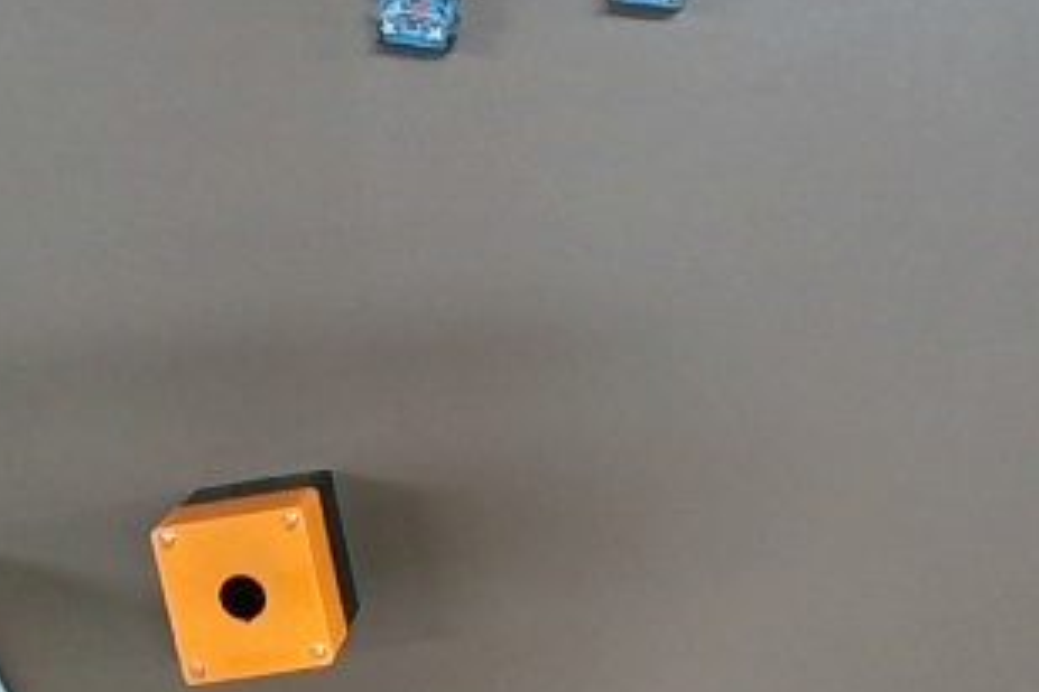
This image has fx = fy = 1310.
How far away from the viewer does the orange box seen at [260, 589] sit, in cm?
61.1 cm
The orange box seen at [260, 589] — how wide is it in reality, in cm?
8.3 cm
